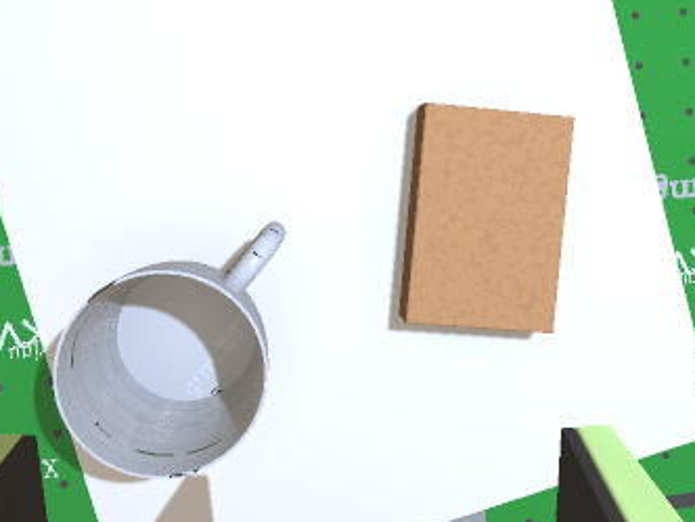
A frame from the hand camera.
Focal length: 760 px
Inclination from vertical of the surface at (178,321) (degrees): 90
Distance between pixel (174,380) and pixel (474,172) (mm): 186
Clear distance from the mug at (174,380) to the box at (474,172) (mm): 66
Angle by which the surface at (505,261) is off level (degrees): 0
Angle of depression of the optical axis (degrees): 82
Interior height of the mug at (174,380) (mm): 81
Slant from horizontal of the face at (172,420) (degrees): 83
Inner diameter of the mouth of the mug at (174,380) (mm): 83
